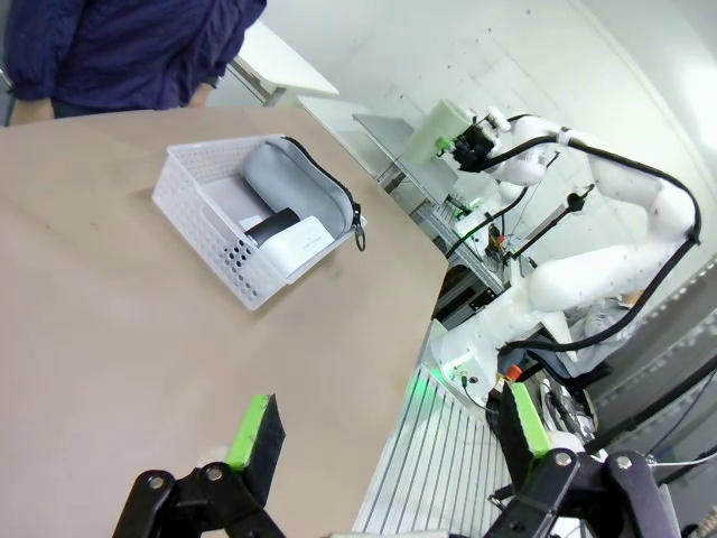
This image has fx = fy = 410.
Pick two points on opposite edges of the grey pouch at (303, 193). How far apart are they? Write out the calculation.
Actual size ≈ 24.7 cm
Edges: (256, 148), (362, 249)
Size in pixels = √((362 − 256)² + (249 − 148)²) = 146 px
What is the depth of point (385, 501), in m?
0.59
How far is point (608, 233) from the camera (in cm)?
261.4
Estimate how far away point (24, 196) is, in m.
0.31
